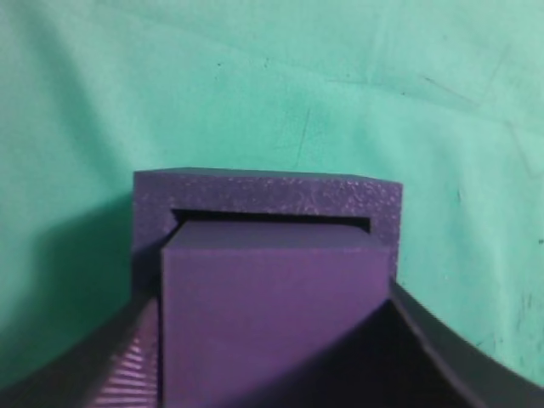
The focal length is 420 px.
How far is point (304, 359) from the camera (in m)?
0.100
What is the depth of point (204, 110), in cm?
20.6
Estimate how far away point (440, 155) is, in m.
0.207
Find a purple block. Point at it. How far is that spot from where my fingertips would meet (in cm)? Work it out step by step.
Where the fingertips would meet: at (269, 276), depth ≈ 12.1 cm
Purple block: at (261, 295), depth ≈ 9.8 cm
Forward = object depth - fingertip depth = 9.8 - 12.1 = -2.3 cm
Right of the fingertips ≈ -0.2 cm
Down from the fingertips ≈ 0.0 cm
Total distance = sqrt(forward^2 + right^2 + down^2) = sqrt((-2.3)^2 + (-0.2)^2 + 0.0^2) = 2.3 cm
